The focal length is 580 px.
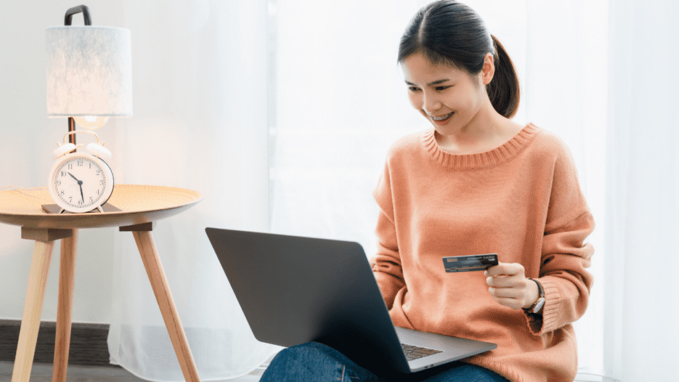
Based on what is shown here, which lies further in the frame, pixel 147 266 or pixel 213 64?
pixel 213 64

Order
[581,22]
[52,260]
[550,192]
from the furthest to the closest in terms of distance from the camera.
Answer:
[52,260] → [581,22] → [550,192]

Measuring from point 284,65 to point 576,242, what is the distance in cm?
100

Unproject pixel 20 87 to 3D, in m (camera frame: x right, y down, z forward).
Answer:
(-0.98, -0.32, 1.79)

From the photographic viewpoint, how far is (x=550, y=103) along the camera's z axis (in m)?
1.54

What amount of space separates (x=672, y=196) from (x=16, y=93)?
1892mm

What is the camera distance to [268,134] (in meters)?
1.65

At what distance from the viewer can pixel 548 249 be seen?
38.2 inches

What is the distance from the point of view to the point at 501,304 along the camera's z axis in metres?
0.89

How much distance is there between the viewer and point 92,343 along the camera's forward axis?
6.01 feet

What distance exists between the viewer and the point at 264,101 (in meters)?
1.63

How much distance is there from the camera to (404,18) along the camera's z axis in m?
1.60

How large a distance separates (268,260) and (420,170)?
1.27ft

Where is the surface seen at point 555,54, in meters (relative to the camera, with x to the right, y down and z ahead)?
(0.56, -0.36, 1.51)

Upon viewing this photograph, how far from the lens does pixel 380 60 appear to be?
1.63 m

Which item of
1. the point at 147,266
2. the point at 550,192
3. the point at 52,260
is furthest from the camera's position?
the point at 52,260

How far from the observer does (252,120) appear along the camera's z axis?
162 centimetres

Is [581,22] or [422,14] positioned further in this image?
[581,22]

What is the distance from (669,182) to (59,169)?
1432mm

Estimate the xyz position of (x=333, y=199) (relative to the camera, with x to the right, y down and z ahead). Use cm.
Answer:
(-2, 3, 169)

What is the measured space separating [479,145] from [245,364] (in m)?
1.03

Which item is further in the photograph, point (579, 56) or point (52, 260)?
point (52, 260)

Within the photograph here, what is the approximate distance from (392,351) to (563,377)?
368mm
